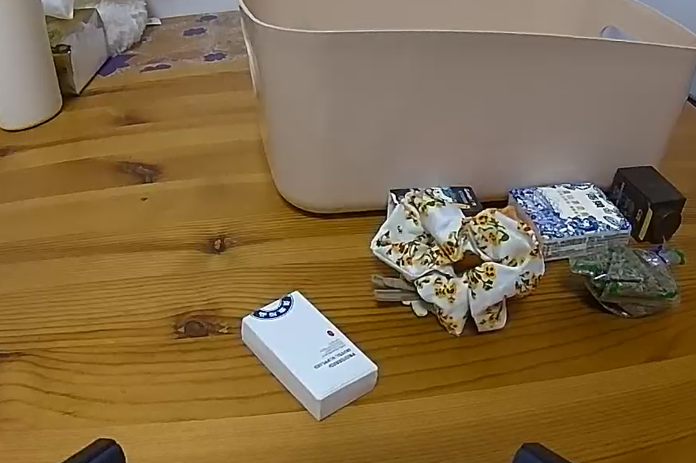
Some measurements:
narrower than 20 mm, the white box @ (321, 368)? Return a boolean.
False

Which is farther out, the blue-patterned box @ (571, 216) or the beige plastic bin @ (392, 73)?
The blue-patterned box

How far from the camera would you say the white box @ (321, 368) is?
242 mm

